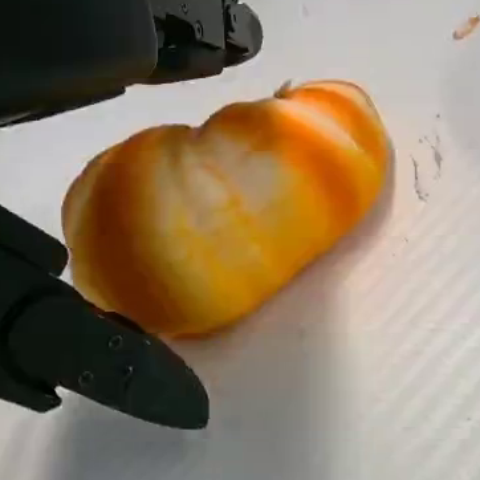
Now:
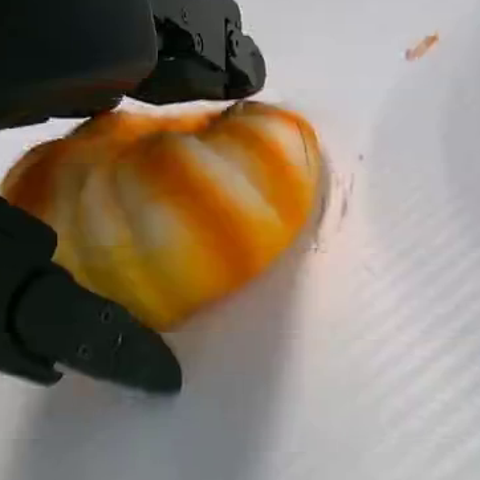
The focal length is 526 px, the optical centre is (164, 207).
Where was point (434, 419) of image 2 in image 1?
out of view
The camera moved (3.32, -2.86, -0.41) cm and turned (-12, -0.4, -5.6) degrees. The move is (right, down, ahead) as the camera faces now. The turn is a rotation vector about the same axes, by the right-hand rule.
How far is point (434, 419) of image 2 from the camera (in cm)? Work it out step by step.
Same point in image 1: out of view, so can't triangulate
Depth by eye ≈ 10.8 cm
